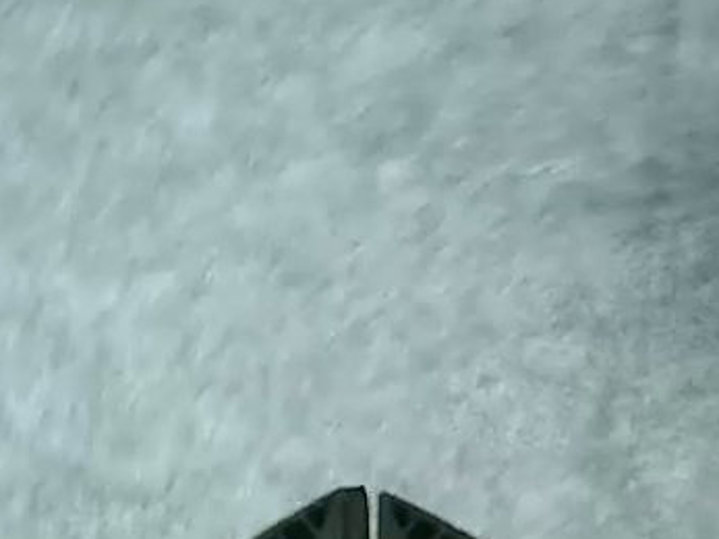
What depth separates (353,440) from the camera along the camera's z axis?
8.94 inches

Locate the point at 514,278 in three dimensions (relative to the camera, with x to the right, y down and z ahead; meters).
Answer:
(0.036, 0.002, 0.212)

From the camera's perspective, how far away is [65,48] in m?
0.249

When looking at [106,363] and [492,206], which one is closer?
[492,206]

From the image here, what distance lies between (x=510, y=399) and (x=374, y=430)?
0.115ft

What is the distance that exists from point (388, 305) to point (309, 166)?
0.038m

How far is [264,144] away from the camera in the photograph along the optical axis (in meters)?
0.232

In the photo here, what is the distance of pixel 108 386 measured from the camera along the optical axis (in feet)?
0.821

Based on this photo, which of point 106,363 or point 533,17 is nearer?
point 533,17

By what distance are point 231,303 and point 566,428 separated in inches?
3.48

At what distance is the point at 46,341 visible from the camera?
25.6 centimetres

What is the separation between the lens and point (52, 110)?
0.825 ft

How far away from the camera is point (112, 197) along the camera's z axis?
247 millimetres

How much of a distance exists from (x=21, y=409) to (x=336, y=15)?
0.135 m

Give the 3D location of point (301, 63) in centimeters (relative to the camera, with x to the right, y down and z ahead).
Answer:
(-1.3, -4.8, 22.8)

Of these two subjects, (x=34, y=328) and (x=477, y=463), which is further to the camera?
(x=34, y=328)

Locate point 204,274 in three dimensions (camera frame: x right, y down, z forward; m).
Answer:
(-0.039, 0.001, 0.239)

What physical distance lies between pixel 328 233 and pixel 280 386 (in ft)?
0.132

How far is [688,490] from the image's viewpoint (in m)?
0.200

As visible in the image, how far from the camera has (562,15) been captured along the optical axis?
20.7 cm

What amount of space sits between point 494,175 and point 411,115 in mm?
24
